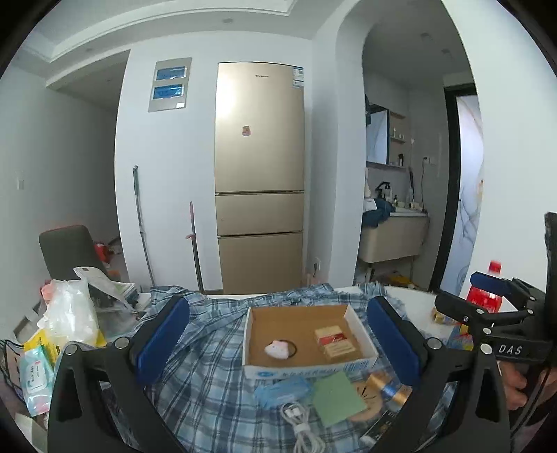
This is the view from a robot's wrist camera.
In the actual world, the spot at pixel x=340, y=282 is how far from the spot at pixel x=295, y=126?
119 cm
quick q: the spot at pixel x=213, y=231 under 100 cm from the cam?
No
The spot at pixel x=99, y=220 or the spot at pixel x=163, y=385, farther from camera?
The spot at pixel x=99, y=220
From this vantage point, how far off is the spot at pixel x=283, y=275?
138 cm
Pick the nearer of the spot at pixel x=279, y=222 and the spot at pixel x=340, y=282.
The spot at pixel x=279, y=222
Work out how far the spot at pixel x=163, y=385 is from the spot at pixel x=213, y=231.
151 cm
Depth to the spot at pixel x=295, y=126, please.
114 cm
How far does the spot at pixel x=279, y=222 sit from the spot at pixel x=283, y=275?
35 cm
